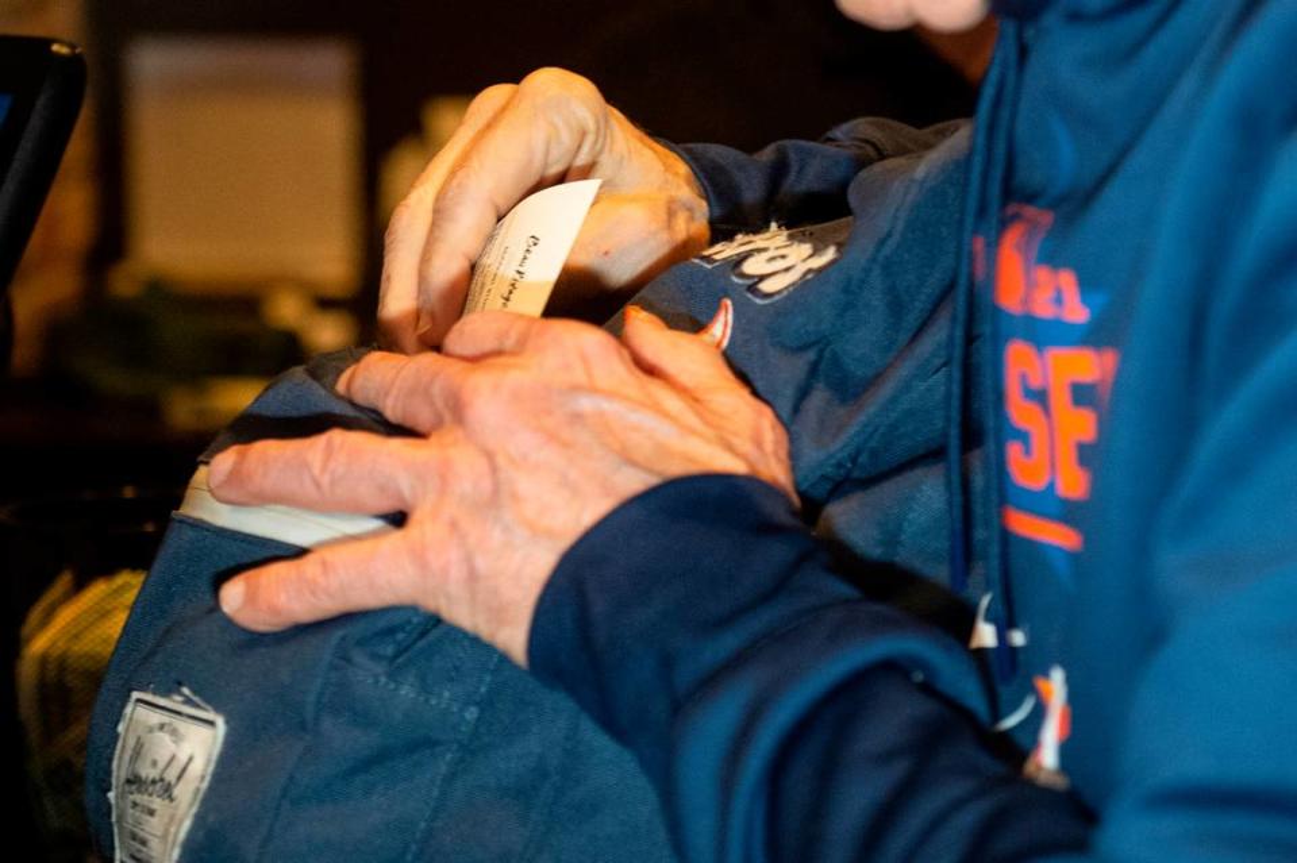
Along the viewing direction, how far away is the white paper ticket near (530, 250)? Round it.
Around 31 in
